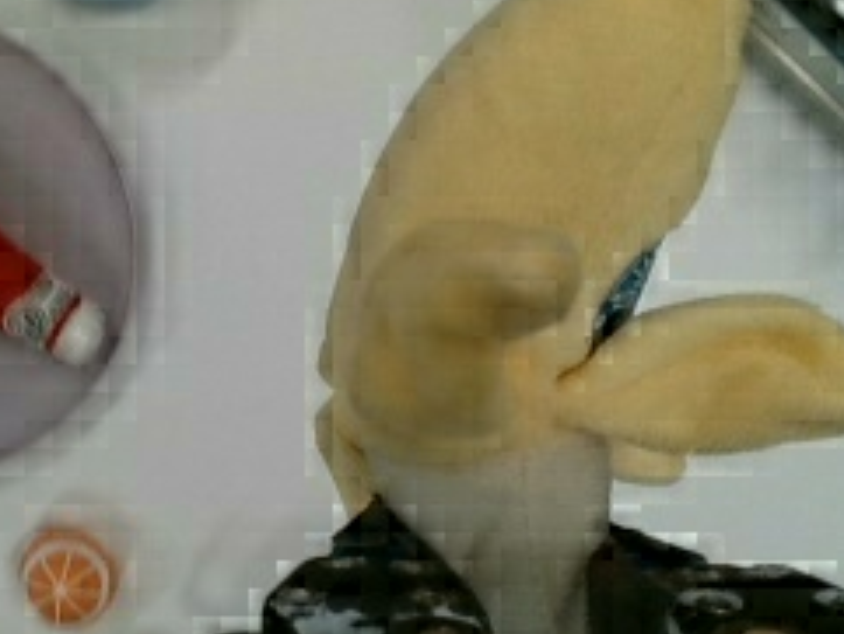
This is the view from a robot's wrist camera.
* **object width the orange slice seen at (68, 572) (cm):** 4.9
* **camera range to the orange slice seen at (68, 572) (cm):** 58.5
